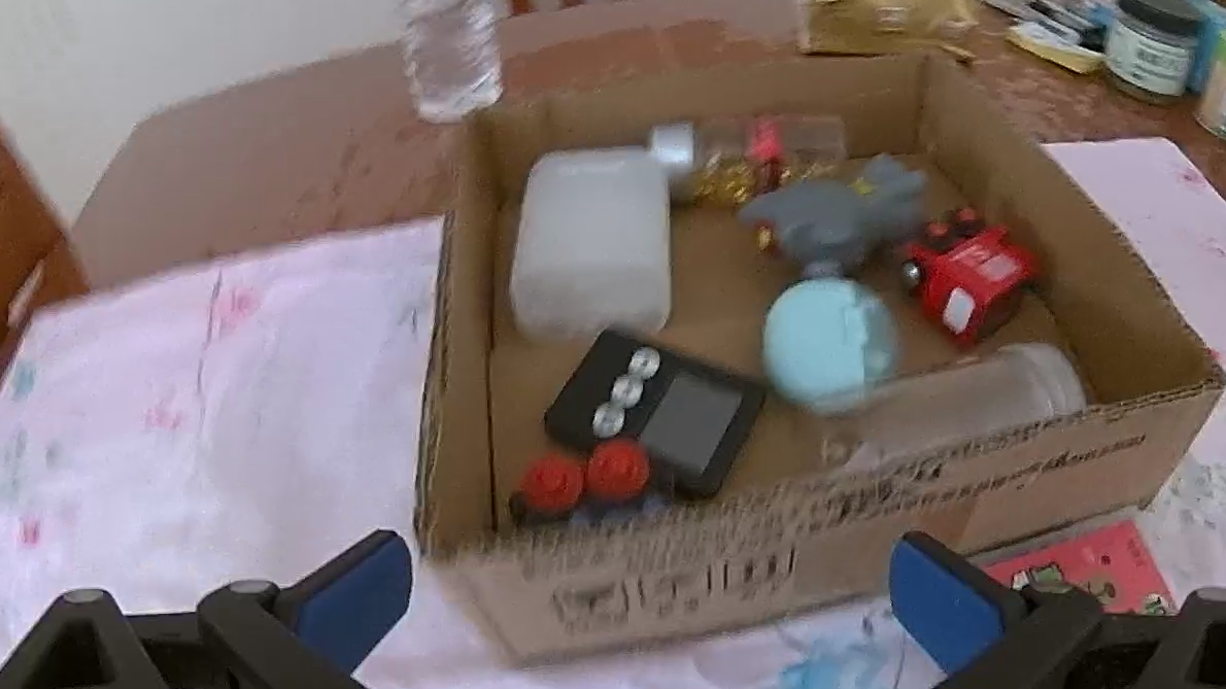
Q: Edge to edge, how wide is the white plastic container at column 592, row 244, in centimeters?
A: 6.2 cm
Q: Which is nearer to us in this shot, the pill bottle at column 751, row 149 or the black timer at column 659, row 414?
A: The black timer
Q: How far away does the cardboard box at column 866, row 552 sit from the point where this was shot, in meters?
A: 0.213 m
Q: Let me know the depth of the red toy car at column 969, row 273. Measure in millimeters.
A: 278 mm
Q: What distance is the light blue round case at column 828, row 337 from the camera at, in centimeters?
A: 27.4 cm
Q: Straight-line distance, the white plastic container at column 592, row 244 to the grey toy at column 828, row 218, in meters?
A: 0.094 m
